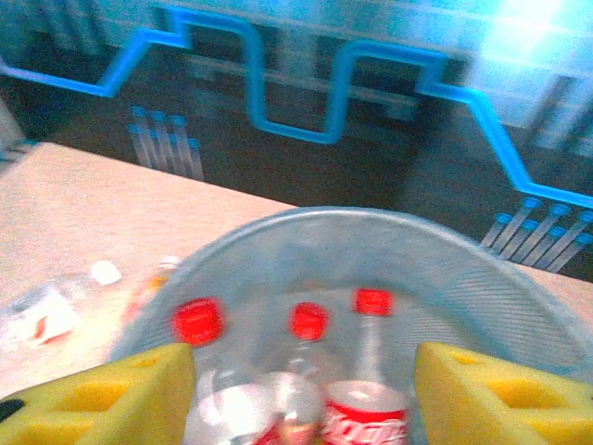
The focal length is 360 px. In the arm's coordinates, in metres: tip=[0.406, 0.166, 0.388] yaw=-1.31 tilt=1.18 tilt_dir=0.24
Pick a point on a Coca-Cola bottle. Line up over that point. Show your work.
Coca-Cola bottle: at (366, 418)
Where the gripper would land: below the image
Error right in the image ~ 0.053 m
Error up in the image ~ 0.029 m
Image right, in the arm's axes = (cos(yaw), sin(yaw)) = (cos(-1.31), sin(-1.31)) = (0.258, -0.966)
Image up, in the arm's axes = (-sin(yaw), cos(yaw)) = (0.966, 0.258)
Move = error right * image right + error up * image up = 0.053 * (0.258, -0.966) + 0.029 * (0.966, 0.258) = (0.042, -0.044) m
Target = tip + move = (0.406, 0.166) + (0.042, -0.044) = (0.448, 0.122) m
Distance to move = sqrt(0.042**2 + (-0.044)**2) = 0.061 m
Lined up before the move (within 0.02 m)? 0.061 >= 0.02, so no
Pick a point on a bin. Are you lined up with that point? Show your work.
Bin: at (482, 279)
Where the gripper would land: below the image
Error right in the image ~ 0.126 m
Error up in the image ~ 0.098 m
Image right, in the arm's axes = (cos(yaw), sin(yaw)) = (cos(-1.31), sin(-1.31)) = (0.258, -0.966)
Image up, in the arm's axes = (-sin(yaw), cos(yaw)) = (0.966, 0.258)
Move = error right * image right + error up * image up = 0.126 * (0.258, -0.966) + 0.098 * (0.966, 0.258) = (0.127, -0.096) m
Target = tip + move = (0.406, 0.166) + (0.127, -0.096) = (0.533, 0.070) m
Distance to move = sqrt(0.127**2 + (-0.096)**2) = 0.159 m
Lined up (within 0.02 m)? 0.159 >= 0.02, so no
